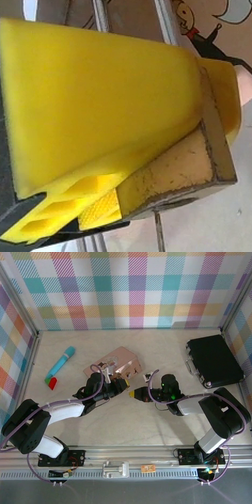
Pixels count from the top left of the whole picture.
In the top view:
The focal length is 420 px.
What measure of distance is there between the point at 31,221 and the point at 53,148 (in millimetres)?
28

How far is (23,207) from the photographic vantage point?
0.083 meters

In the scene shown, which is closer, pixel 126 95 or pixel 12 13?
pixel 126 95

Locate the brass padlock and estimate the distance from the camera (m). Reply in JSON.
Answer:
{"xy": [178, 171], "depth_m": 0.082}

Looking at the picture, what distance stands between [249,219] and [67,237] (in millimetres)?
159

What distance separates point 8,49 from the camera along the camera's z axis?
0.267 feet

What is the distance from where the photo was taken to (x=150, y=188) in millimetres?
87

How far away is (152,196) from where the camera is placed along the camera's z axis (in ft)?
0.285

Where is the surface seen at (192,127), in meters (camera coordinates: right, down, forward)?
(0.013, 0.000, 0.080)

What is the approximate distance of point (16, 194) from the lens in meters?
0.080

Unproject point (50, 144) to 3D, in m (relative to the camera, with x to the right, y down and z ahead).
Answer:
(-0.013, 0.004, 0.078)

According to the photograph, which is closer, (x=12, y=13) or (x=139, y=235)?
(x=12, y=13)

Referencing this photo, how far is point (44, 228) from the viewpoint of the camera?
10.5 cm

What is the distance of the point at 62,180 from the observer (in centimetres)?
7.9

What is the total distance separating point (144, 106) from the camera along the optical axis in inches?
3.06

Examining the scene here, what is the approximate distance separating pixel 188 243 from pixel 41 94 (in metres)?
0.278

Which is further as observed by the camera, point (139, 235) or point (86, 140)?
point (139, 235)

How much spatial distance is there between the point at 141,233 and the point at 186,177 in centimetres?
36.8
